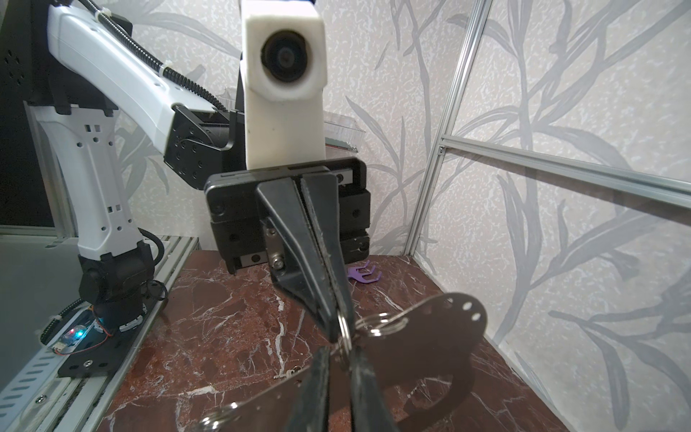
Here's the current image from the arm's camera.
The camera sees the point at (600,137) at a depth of 0.433 m.
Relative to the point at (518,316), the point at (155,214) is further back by 0.151 m.
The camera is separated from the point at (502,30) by 0.628 m.
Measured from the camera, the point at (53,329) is 0.407 m away.
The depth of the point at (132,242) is 0.389 m.
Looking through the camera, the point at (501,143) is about 0.609 m away.
